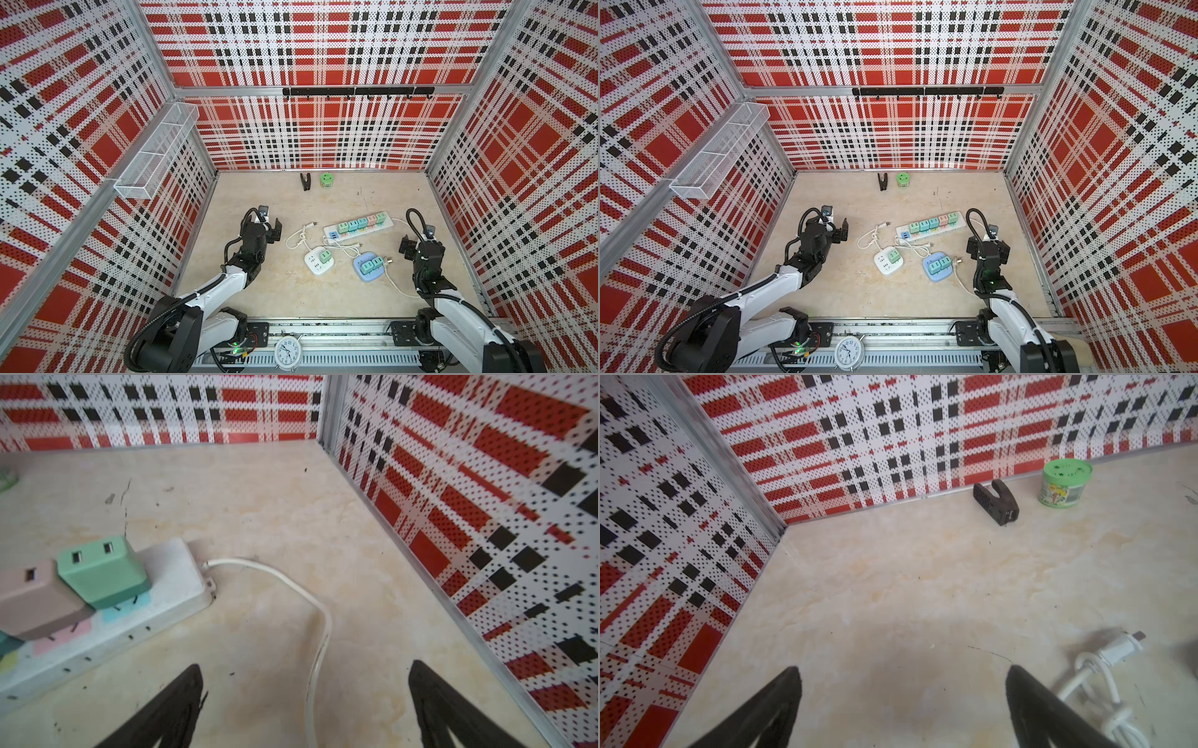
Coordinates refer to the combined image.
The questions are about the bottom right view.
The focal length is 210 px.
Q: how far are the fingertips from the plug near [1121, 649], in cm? 23.8 cm
